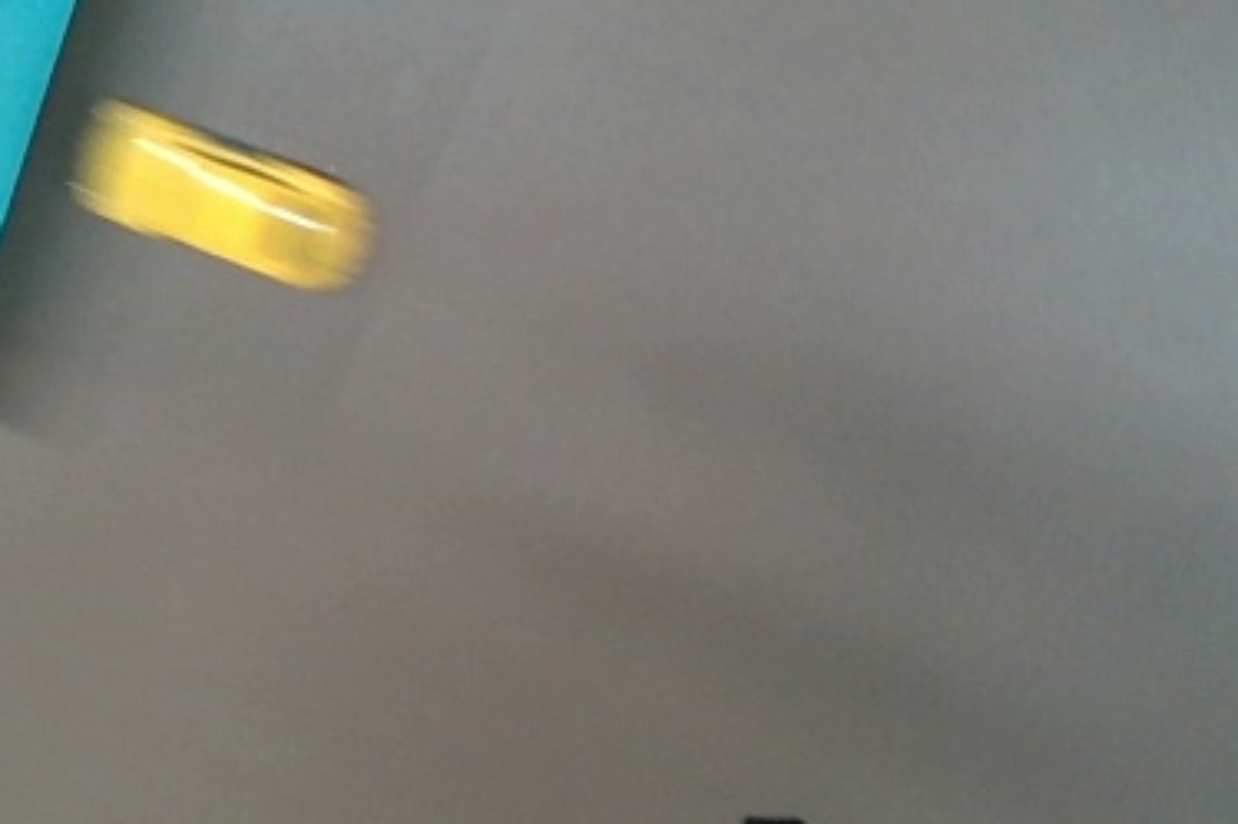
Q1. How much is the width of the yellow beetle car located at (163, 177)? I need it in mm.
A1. 47 millimeters

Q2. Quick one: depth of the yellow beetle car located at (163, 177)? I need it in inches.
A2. 21.0 inches

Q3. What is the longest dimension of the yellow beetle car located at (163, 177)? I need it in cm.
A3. 12.9 centimeters

